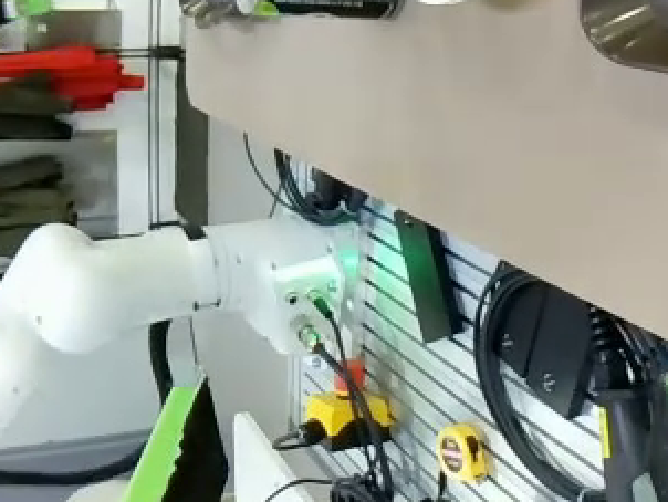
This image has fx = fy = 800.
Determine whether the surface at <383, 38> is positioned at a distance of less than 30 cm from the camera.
nope
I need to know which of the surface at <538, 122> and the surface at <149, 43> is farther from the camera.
the surface at <149, 43>
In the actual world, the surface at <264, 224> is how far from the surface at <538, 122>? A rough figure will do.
62 cm
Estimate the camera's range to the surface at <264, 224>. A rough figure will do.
102 cm
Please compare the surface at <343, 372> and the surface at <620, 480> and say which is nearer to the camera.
the surface at <620, 480>
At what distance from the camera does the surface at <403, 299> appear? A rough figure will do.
90 cm
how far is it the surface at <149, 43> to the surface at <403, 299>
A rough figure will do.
349 cm
